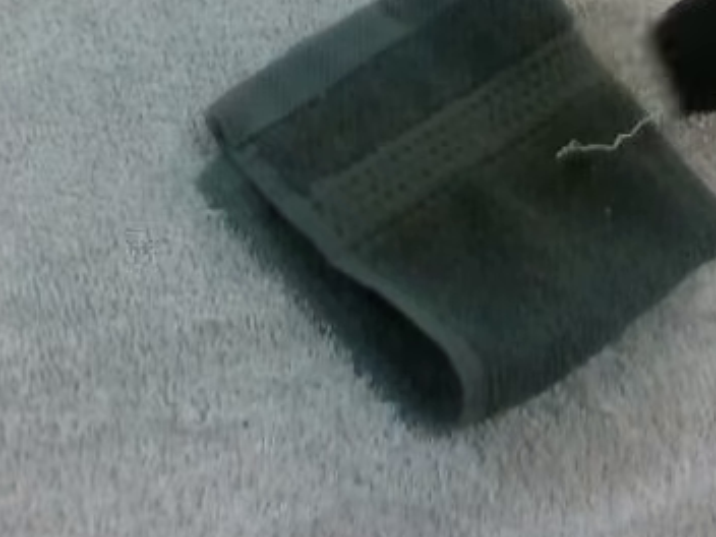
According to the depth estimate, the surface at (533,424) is 362 millimeters from the camera.
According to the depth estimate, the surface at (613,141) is 408 millimeters from the camera.
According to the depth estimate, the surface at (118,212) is 337 millimeters from the camera.
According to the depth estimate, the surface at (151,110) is 355 millimeters from the camera.
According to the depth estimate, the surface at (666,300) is 407 millimeters from the camera.
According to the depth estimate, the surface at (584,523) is 354 millimeters from the camera.
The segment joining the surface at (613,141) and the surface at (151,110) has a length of 153 millimeters.
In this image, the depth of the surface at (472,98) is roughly 387 millimeters.
